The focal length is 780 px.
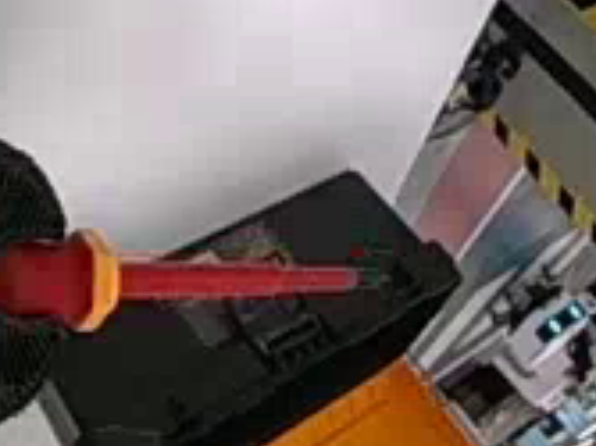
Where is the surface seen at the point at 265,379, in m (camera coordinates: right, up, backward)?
(-0.024, -0.118, -0.575)

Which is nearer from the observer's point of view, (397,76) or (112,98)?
(112,98)

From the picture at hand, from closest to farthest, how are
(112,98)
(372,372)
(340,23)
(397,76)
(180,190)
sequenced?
(112,98) → (340,23) → (180,190) → (397,76) → (372,372)

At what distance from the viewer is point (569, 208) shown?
2.919 metres

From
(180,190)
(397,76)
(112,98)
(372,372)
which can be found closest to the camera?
(112,98)

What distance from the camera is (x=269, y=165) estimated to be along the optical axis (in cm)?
62.9

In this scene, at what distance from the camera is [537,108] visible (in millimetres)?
2858

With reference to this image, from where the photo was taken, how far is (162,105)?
479mm

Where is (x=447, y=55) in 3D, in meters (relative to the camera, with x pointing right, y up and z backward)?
(0.128, 0.142, -0.668)

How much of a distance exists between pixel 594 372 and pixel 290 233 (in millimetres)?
9690

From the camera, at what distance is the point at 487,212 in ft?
14.617

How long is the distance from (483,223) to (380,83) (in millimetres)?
4087

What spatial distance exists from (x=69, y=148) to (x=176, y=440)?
217 mm

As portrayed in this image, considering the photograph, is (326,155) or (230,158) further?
(326,155)

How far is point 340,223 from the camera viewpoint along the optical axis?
0.681 meters

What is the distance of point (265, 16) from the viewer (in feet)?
1.556

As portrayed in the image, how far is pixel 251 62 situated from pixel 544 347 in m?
8.850

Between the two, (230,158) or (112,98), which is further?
(230,158)

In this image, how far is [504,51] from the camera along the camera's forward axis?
2.695m

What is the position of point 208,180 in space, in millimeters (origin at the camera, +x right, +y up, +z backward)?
(-66, 31, -583)

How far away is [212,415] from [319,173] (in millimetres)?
246

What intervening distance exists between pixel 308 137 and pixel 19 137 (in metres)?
0.262

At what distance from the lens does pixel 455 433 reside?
789mm
